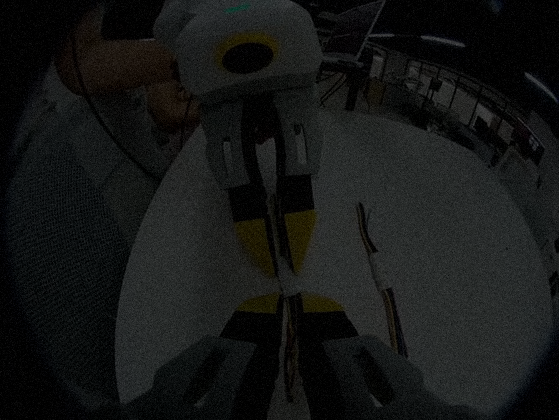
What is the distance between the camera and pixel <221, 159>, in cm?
11.5 centimeters
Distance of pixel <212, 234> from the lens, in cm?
15.9 centimeters
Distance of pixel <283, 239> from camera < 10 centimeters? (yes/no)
no
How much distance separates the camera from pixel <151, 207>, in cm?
17.4 centimeters
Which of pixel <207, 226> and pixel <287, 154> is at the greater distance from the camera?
pixel <207, 226>
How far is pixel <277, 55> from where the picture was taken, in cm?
6.3 centimeters
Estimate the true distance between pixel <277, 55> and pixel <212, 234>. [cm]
14.8 centimeters
